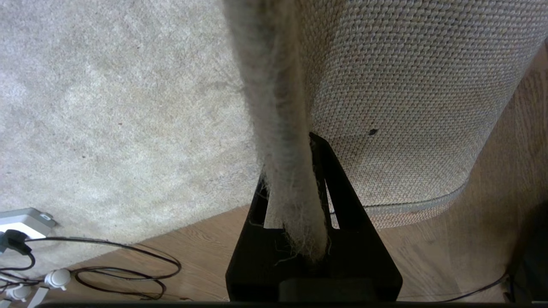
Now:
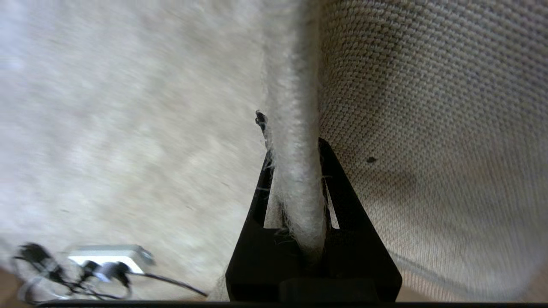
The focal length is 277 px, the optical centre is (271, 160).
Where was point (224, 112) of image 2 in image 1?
[97, 29]
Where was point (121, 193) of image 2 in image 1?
out of view
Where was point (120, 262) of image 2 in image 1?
[10, 230]
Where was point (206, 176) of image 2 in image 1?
[94, 115]
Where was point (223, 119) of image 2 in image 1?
[98, 39]
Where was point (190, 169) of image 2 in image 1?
[71, 109]
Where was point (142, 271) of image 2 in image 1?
[43, 235]
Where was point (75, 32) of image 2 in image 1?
out of view
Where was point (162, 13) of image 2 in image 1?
out of view
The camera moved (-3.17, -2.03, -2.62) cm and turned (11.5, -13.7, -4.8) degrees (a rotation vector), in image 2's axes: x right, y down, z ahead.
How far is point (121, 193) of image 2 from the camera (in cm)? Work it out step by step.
Match in image 1: out of view, so can't triangulate
Estimated depth: about 49.1 cm
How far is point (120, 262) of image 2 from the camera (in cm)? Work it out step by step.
Match in image 1: (10, 230)
Lens distortion: small
Without the rotation = (10, 230) rotated by (-11.5, 13.7, 4.8) degrees = (97, 257)
Parallax in x = 97 - 120 = -23 px
Pixels from centre = 97 - 271 = -174 px
Depth = (focal length * move right - pixels from centre * move ahead) / parallax = (277 * (-3.17) - (-174) * (-2.62)) / (-23) = (-878.09 - 455.88) / (-23) = -1333.97 / (-23) = 58.0 cm
